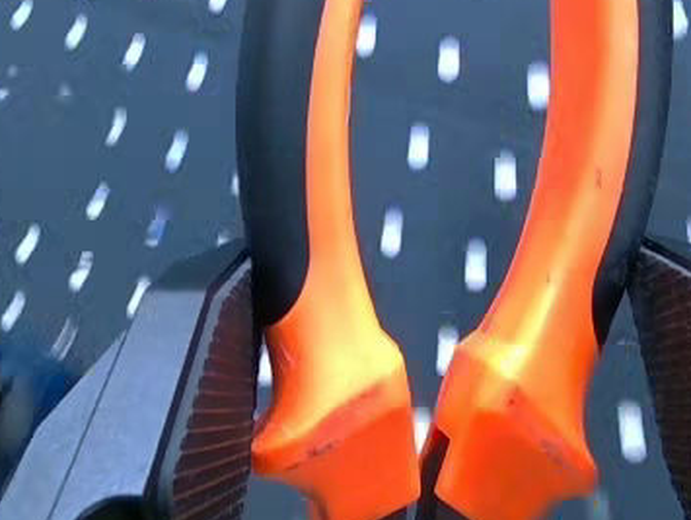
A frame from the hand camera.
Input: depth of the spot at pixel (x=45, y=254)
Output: roughly 20.0 centimeters
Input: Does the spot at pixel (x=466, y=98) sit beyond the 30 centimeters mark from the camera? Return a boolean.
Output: false
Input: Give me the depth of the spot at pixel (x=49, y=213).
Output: roughly 20.0 centimeters
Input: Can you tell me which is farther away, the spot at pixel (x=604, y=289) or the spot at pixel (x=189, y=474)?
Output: the spot at pixel (x=604, y=289)
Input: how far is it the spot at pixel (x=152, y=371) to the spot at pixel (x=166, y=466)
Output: roughly 1.0 centimeters
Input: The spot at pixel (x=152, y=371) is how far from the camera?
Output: roughly 7.1 centimeters
